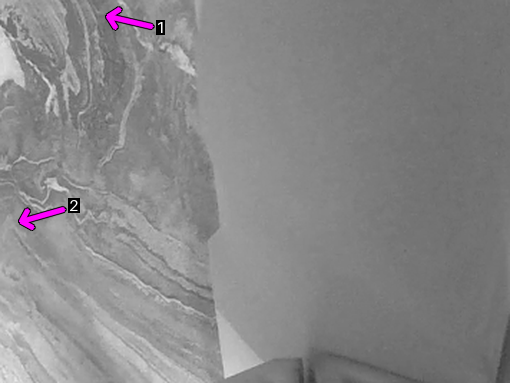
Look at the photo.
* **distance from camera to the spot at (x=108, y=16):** 4.5 inches.
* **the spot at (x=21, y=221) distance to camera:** 6.8 inches.
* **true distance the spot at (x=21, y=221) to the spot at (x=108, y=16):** 3.3 inches.
